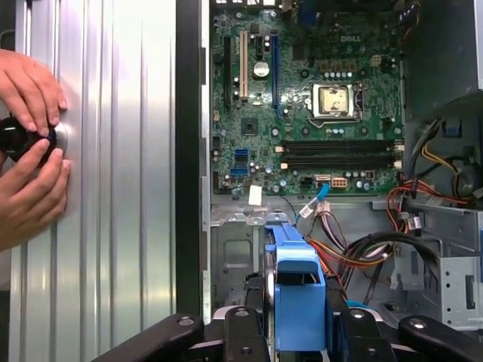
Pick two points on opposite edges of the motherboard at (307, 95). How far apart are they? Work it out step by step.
Actual span: about 23.5 cm
Opposite edges: (307, 13), (307, 193)
Span in the image = 193 - 13 = 180 px
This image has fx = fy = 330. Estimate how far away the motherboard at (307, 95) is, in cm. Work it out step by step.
Distance = focal length * actual span / span in the image = 330 * 23.5 / 180 = 43.1 cm
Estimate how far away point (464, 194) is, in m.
0.42
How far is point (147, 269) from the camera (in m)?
0.44
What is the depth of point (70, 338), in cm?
43.0
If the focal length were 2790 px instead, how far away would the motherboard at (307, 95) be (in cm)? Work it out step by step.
Distance = focal length * actual span / span in the image = 2790 * 23.5 / 180 = 364.2 cm
